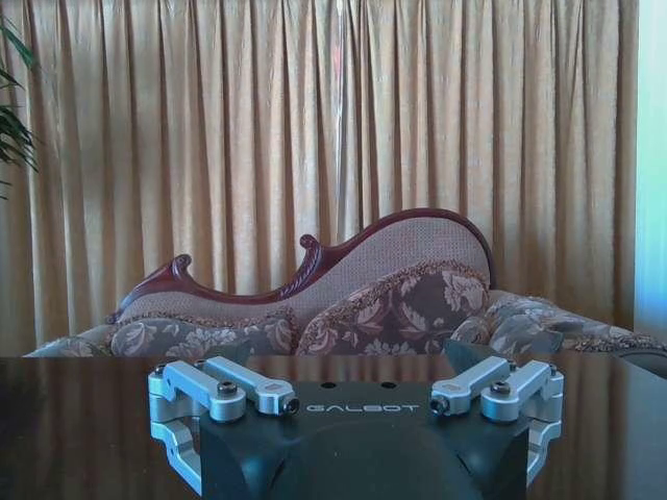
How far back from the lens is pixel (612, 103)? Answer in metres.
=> Somewhere near 2.276 m.
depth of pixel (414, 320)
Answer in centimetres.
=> Around 149.6 cm.
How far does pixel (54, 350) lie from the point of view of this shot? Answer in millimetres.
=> It's roughly 1401 mm from the lens.
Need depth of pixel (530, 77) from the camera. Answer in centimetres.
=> Estimated at 230.9 cm.
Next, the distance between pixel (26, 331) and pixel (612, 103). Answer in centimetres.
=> Looks like 360.8 cm.
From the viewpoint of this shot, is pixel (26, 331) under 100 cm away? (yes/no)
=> no
